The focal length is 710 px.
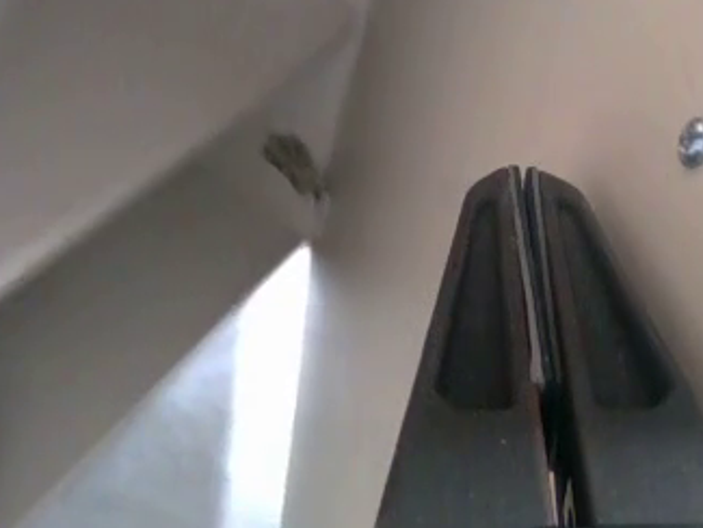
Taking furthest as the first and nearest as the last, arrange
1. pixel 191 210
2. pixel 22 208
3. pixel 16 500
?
pixel 191 210
pixel 16 500
pixel 22 208

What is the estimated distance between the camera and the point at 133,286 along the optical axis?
0.635 m

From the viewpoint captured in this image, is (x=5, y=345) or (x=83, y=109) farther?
(x=5, y=345)

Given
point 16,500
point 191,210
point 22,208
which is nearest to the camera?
point 22,208

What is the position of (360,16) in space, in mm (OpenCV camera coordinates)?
(6, -170, 480)

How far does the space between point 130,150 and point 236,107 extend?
6.3 cm

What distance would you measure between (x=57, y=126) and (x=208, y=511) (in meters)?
0.419

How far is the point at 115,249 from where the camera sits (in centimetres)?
64.6

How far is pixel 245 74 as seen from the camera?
42.0cm

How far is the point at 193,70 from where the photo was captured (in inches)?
16.26

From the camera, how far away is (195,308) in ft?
2.095

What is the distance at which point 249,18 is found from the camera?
1.454 ft

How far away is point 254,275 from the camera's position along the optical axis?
66.5cm

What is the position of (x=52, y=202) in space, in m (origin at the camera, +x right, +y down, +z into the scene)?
(-0.137, -0.030, 0.354)

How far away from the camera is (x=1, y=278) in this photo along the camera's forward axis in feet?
1.087

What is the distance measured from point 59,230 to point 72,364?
0.894 feet

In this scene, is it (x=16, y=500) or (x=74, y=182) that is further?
(x=16, y=500)

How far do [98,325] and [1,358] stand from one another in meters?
0.069

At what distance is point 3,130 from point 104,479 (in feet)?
1.315

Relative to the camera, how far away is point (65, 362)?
1.939 ft

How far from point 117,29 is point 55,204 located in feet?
0.402

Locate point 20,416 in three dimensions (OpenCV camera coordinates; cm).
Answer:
(-23.7, 11.0, 56.5)
